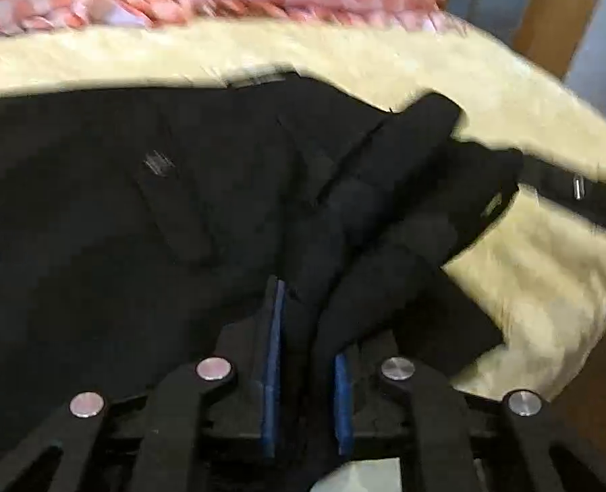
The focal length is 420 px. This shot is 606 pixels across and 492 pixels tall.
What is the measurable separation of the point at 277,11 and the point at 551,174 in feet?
1.282

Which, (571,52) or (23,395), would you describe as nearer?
(23,395)

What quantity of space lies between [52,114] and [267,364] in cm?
20.6

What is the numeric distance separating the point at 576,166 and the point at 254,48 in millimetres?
334

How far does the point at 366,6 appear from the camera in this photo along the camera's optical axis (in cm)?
47.7

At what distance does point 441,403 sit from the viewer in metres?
0.068

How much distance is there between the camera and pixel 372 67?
0.378 metres

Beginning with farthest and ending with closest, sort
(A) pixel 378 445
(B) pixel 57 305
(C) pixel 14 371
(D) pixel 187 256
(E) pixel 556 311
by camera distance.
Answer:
(E) pixel 556 311, (D) pixel 187 256, (B) pixel 57 305, (C) pixel 14 371, (A) pixel 378 445

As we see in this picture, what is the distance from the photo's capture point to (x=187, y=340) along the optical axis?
147mm

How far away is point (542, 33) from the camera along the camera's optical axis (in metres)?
1.264

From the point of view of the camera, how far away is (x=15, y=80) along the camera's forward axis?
25.7cm

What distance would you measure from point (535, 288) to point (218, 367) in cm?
20.2

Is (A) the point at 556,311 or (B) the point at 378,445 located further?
(A) the point at 556,311

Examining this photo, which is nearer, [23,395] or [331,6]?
[23,395]

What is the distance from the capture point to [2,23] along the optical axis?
0.969 feet

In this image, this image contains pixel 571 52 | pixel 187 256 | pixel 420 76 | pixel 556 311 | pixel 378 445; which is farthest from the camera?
pixel 571 52

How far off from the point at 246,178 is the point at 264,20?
0.315 m

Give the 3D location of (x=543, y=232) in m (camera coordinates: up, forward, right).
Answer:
(0.004, 0.248, 0.163)

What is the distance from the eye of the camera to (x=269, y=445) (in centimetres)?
6.6

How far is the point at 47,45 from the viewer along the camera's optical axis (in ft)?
0.991

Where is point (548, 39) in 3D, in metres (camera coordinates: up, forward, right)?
(0.768, 1.257, 0.965)

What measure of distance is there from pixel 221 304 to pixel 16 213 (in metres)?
0.102

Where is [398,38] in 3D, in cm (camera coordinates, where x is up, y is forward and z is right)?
(25.6, 45.9, 12.0)
